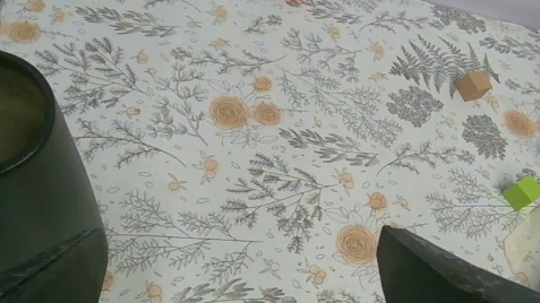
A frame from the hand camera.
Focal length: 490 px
Could you tell me how far to the left or right the black vase at column 3, row 209 is from the fingers?
1. left by 0.11 m
2. right by 0.11 m
-> 1.
Still short of the black vase at column 3, row 209 after the jaws advance 0.02 m straight ahead?
1. No
2. Yes
-> 2.
